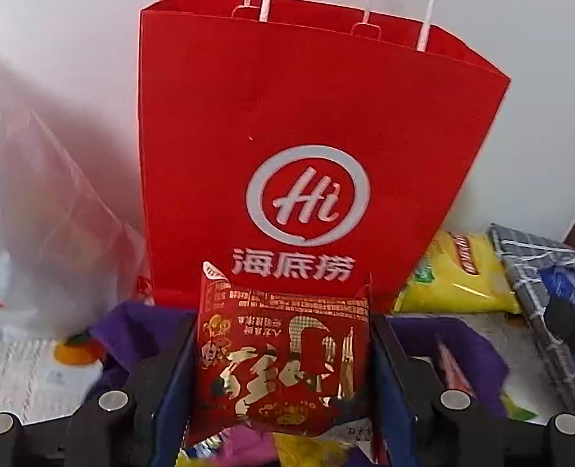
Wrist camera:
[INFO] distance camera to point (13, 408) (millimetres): 245
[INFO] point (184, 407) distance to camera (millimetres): 89
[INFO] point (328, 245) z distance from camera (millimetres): 299
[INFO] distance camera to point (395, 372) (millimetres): 88
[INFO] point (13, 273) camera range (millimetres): 219
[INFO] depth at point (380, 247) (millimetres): 307
